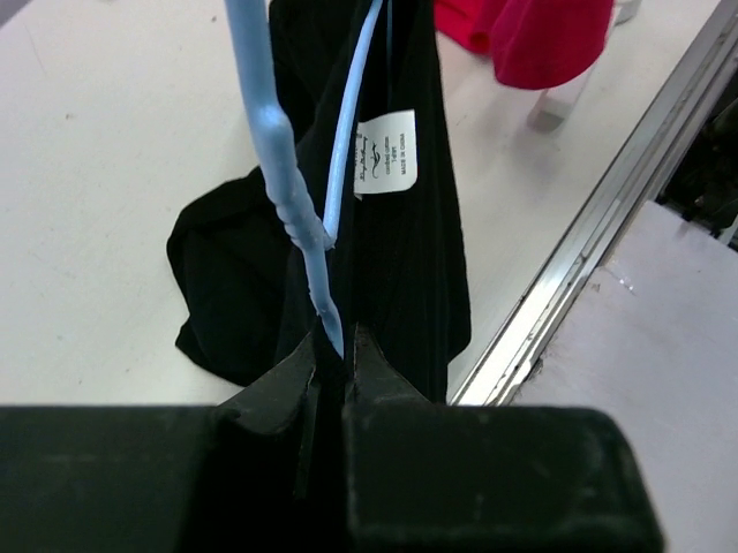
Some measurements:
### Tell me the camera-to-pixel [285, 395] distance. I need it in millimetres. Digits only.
86

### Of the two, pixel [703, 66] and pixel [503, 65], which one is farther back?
pixel [703, 66]

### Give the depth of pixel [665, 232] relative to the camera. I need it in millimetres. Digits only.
445

